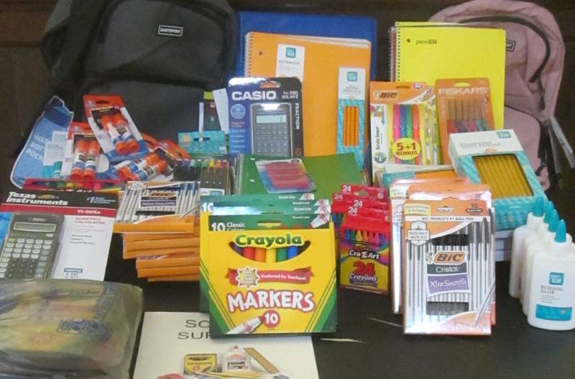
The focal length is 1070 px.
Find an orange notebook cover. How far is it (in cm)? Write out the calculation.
Pixel: (312, 78)
Opposite edges: (280, 34), (364, 134)
Apparent span = √((364 - 280)² + (134 - 34)²) = 131 px
Real span ≈ 21.1 cm
Depth = focal length · real span / apparent span = 1070 · 21.1 / 131 = 172.3 cm
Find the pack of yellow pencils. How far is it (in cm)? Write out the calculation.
Pixel: (498, 172)
Opposite edges: (468, 133), (528, 212)
Apparent span = √((528 - 468)² + (212 - 133)²) = 99 px
Real span ≈ 13.9 cm
Depth = focal length · real span / apparent span = 1070 · 13.9 / 99 = 150.2 cm
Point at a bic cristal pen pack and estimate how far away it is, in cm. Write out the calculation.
Pixel: (448, 267)
Opposite edges: (446, 198), (449, 334)
Apparent span = √((449 - 446)² + (334 - 198)²) = 136 px
Real span ≈ 17.2 cm
Depth = focal length · real span / apparent span = 1070 · 17.2 / 136 = 135.3 cm
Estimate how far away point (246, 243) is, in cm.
136.2
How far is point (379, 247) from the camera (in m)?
1.426
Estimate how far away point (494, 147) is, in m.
1.525
